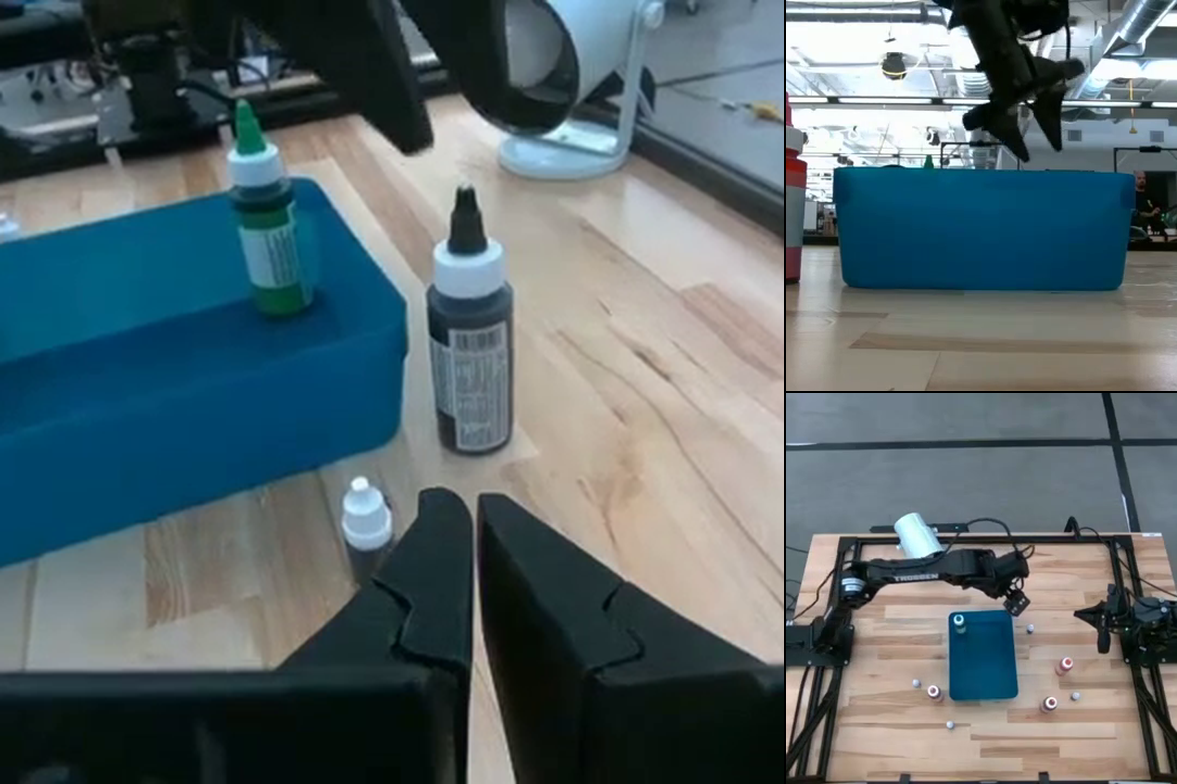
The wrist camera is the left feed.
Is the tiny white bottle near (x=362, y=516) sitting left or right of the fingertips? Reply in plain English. Going by the photo, left.
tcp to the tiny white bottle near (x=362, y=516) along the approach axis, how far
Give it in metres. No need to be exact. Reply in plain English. Estimated 0.12m.
